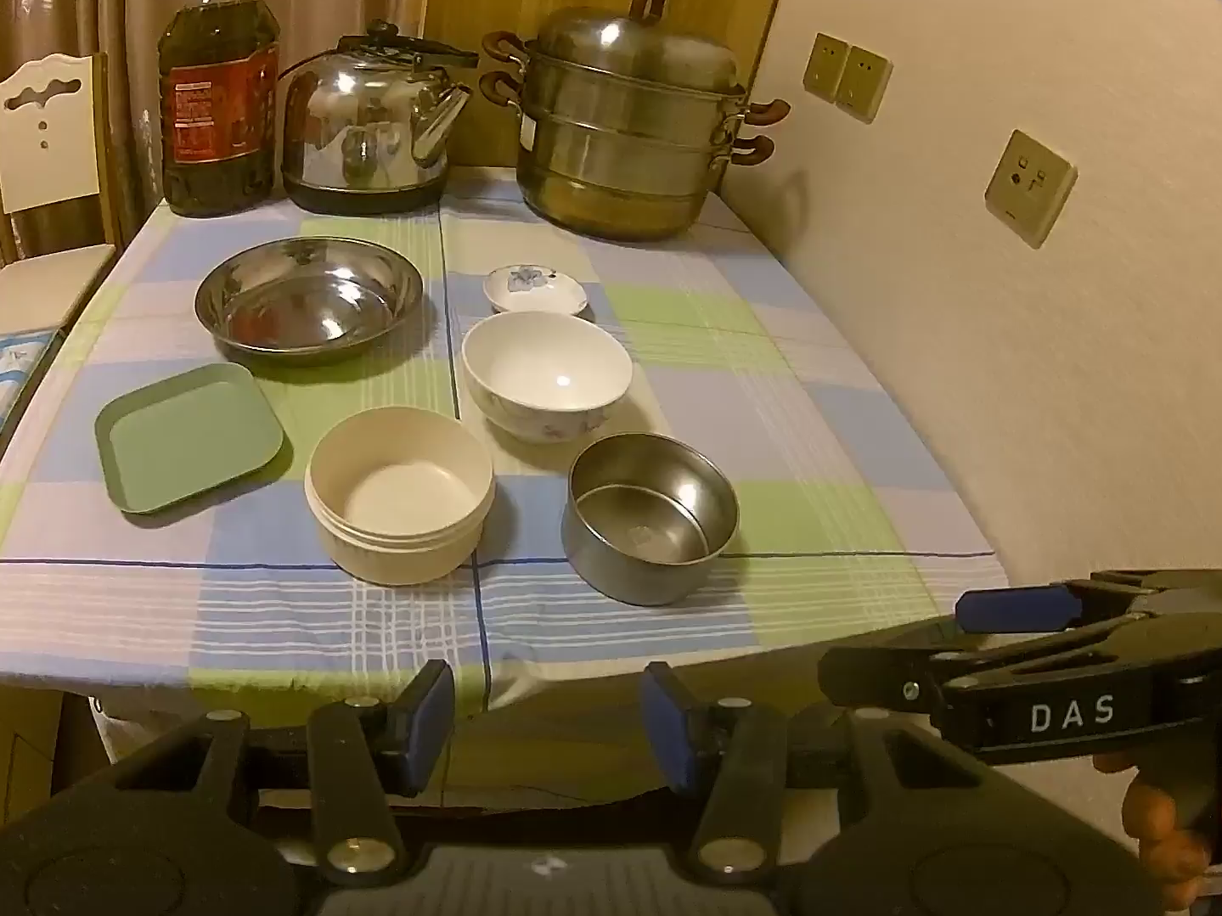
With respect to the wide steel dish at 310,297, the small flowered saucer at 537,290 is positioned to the right in the frame.
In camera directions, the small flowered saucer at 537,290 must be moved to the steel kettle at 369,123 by 20.3 centimeters left, 24.1 centimeters up and 0.8 centimeters forward.
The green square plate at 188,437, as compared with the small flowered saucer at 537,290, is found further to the left in the image.
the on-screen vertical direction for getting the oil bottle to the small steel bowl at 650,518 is down
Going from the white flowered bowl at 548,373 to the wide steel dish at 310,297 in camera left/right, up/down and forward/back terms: 23.0 centimeters left, 10.0 centimeters up and 6.7 centimeters forward.
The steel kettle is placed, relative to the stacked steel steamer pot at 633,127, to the left in this shot.
